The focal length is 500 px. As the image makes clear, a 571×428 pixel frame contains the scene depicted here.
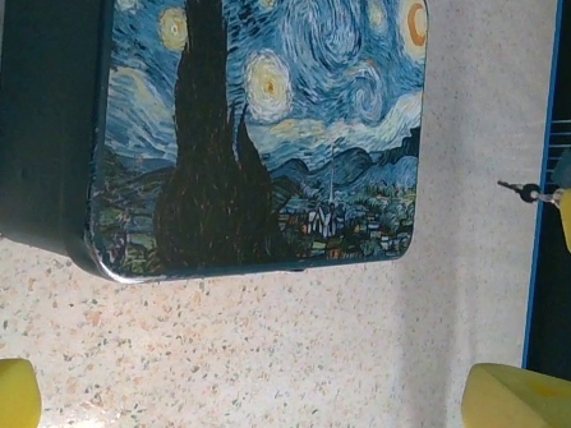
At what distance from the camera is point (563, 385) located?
0.275 ft

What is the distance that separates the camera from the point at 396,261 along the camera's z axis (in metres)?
0.40

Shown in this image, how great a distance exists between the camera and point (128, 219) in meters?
0.12

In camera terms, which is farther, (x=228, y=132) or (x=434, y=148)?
(x=434, y=148)

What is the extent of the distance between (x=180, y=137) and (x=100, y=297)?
98 mm

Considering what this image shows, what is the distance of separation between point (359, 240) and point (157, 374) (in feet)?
0.36

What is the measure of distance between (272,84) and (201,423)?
6.94 inches

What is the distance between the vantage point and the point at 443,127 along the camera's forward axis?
1.482 feet

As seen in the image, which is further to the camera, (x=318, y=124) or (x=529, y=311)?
(x=529, y=311)

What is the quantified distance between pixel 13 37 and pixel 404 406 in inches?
15.73

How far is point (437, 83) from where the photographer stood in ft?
1.43

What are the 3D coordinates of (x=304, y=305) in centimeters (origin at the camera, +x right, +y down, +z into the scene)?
(1.1, 5.7, 31.2)

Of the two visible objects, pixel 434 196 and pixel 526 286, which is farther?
pixel 526 286

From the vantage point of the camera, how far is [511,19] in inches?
22.79

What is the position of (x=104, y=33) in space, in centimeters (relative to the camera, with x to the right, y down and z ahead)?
(-4.4, -4.4, 11.6)

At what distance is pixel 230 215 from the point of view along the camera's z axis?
0.15m

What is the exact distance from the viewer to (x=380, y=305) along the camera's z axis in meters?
0.39

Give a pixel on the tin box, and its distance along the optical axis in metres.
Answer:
[256,90], 0.157 metres
